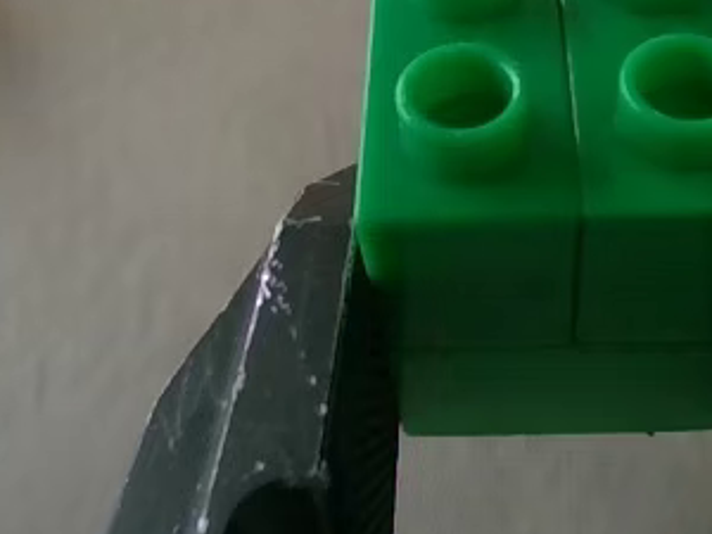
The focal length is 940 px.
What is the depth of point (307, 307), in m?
0.067
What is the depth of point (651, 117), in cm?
6.8
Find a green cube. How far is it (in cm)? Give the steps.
Position in the image: (468, 193)
Endpoints: (364, 130), (570, 130)
Span in pixels = 570 - 364 = 206 px
True span: about 1.6 cm
Depth = focal length * true span / span in pixels = 940 * 1.6 / 206 = 7.3 cm
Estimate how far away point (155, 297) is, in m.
0.139
